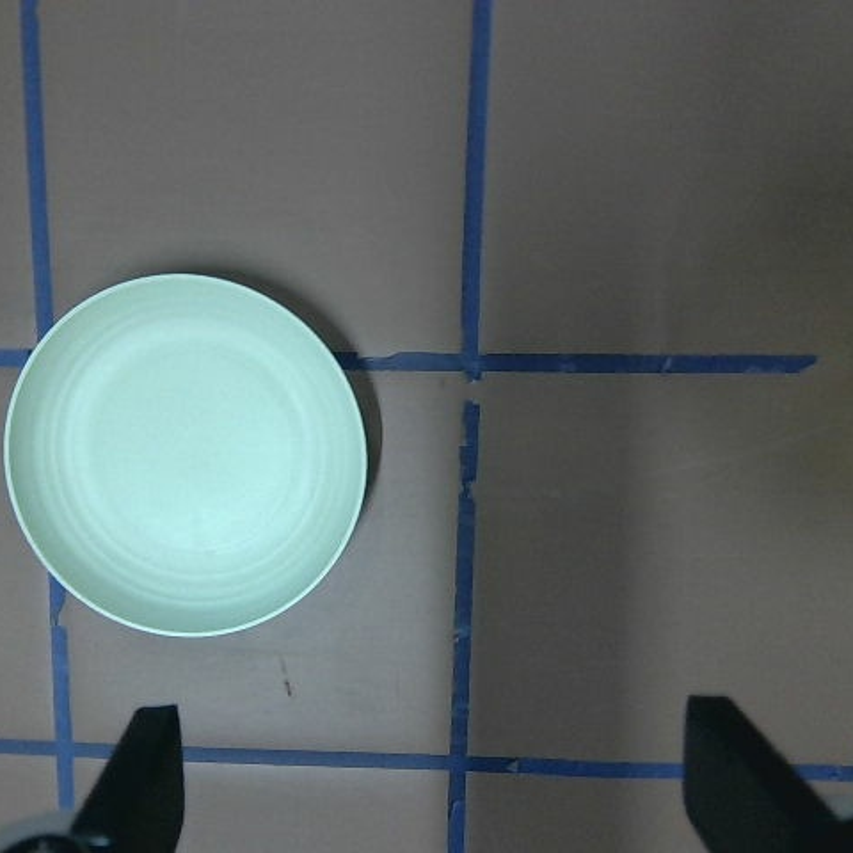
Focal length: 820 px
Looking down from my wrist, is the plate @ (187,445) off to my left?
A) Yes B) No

A)

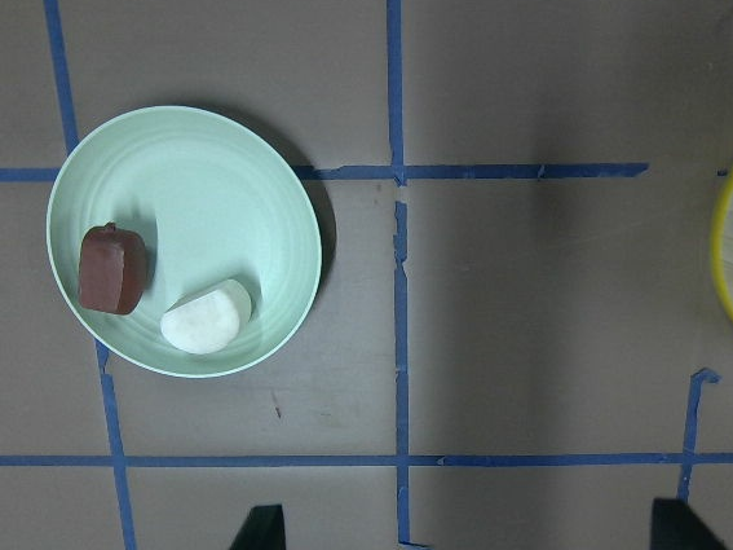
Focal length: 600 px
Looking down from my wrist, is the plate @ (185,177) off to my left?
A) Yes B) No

A)

